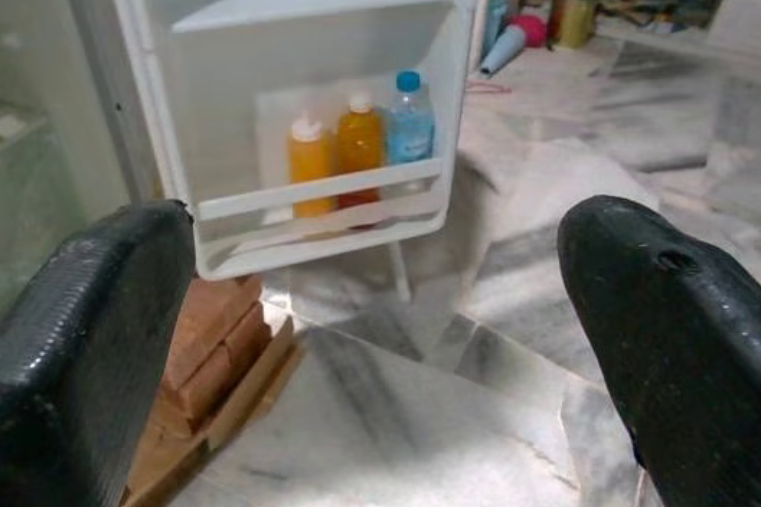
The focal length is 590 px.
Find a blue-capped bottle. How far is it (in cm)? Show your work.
Pixel: (410, 124)
Edges: (410, 69), (410, 162)
Size in pixels = 162 - 69 = 93 px
Real size ~ 11.8 cm
Distance = focal length * real size / size in pixels = 590 * 11.8 / 93 = 74.9 cm
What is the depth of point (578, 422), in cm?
88.6
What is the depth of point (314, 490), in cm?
81.1
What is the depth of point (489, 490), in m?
0.81
